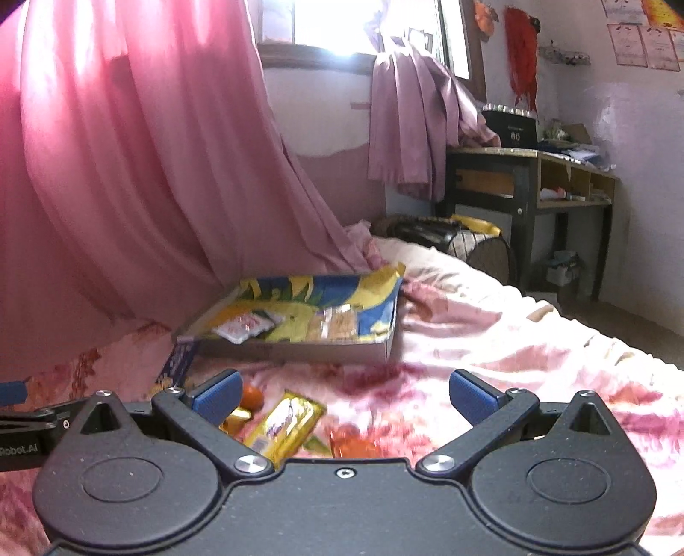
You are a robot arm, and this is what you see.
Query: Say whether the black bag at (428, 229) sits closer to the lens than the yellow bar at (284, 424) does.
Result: No.
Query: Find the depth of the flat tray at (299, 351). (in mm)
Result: 423 mm.
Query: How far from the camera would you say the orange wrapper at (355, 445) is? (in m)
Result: 0.269 m.
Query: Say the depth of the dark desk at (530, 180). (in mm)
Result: 702 mm.
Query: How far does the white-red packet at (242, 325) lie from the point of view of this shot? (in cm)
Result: 47.1 cm.
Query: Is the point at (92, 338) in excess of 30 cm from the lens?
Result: Yes.
